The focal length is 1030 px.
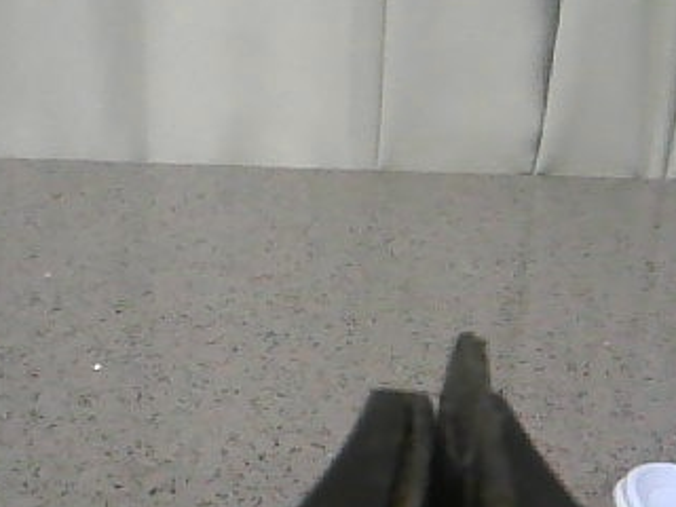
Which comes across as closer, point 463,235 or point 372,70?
point 463,235

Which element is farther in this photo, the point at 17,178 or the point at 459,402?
the point at 17,178

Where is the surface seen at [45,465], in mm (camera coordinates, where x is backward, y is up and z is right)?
(-424, -83, -113)

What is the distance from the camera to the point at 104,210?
66.7cm

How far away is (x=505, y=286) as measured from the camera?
58.1cm

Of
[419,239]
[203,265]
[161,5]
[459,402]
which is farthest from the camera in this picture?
[161,5]

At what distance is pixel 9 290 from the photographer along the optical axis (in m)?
0.561

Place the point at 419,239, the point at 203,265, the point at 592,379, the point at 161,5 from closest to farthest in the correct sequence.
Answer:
the point at 592,379, the point at 203,265, the point at 419,239, the point at 161,5

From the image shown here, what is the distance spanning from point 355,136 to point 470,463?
2.120 feet

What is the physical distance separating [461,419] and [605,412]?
0.370 meters

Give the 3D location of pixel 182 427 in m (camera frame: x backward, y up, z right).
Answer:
(-0.448, -0.073, -0.065)

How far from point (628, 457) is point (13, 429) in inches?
10.07

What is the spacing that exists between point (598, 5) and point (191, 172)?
0.305 metres

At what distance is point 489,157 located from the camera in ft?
2.457

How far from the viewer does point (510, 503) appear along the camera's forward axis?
0.092 m

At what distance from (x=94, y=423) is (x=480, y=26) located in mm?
395

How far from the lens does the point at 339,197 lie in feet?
2.295

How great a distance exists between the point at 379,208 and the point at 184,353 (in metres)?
0.220

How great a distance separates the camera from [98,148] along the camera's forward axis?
74.4 centimetres

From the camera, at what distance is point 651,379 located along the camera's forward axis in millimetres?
490

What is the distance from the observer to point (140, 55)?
2.350 feet

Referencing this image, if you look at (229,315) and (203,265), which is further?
(203,265)

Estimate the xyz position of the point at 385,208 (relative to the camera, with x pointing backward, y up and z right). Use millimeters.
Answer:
(-686, 30, 31)
